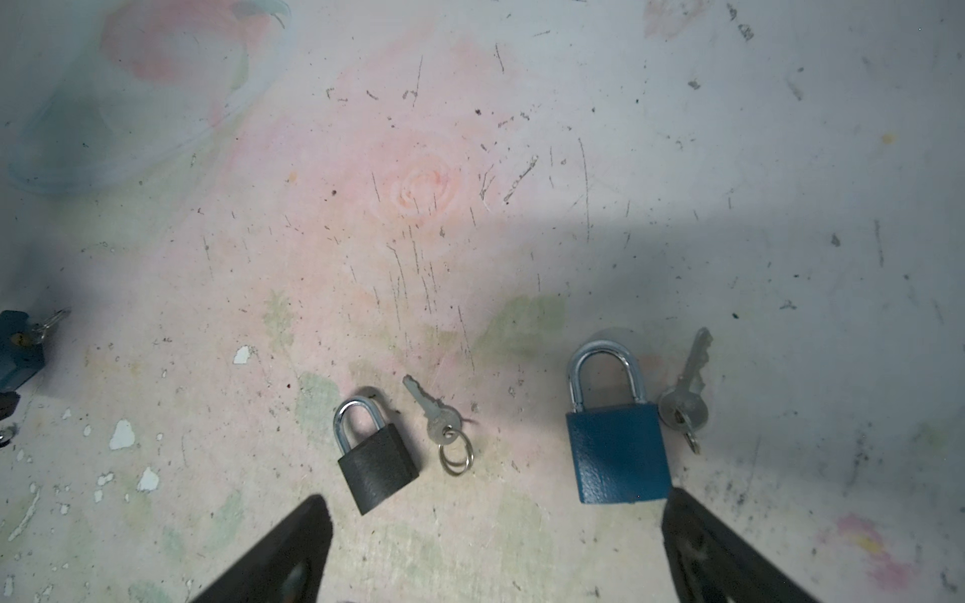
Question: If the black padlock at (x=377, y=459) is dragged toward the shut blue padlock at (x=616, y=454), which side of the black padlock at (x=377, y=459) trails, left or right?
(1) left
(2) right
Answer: 1

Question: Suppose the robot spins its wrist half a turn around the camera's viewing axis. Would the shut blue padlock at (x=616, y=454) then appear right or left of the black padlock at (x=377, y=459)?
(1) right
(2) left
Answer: 2

